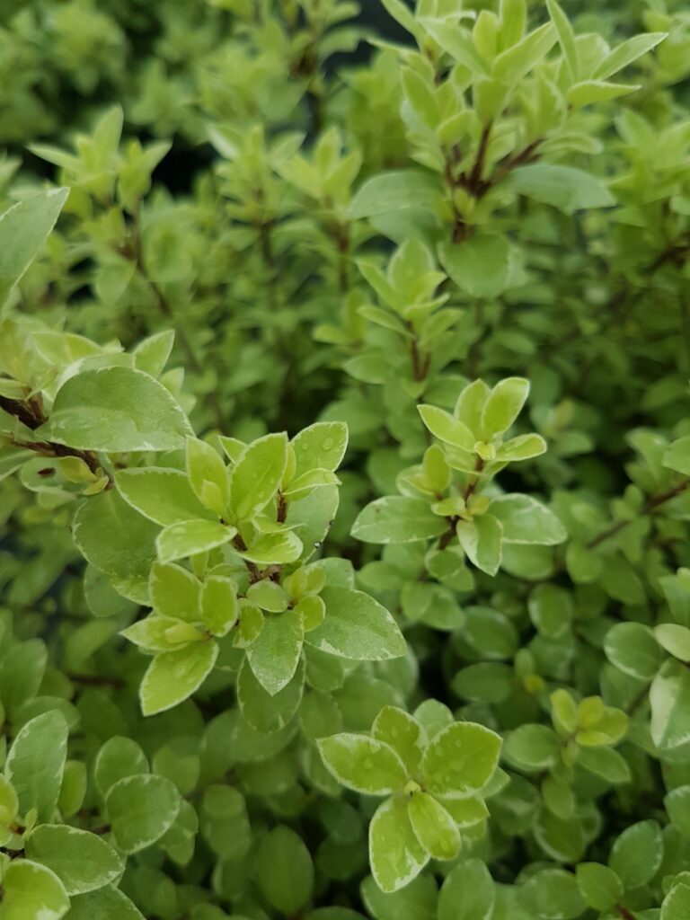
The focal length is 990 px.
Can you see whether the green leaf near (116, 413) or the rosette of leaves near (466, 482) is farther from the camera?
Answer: the rosette of leaves
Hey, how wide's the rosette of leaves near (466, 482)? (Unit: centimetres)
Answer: 4.0 cm
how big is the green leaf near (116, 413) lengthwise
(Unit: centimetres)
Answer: 2.4 cm
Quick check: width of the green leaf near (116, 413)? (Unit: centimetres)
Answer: 1.5 cm
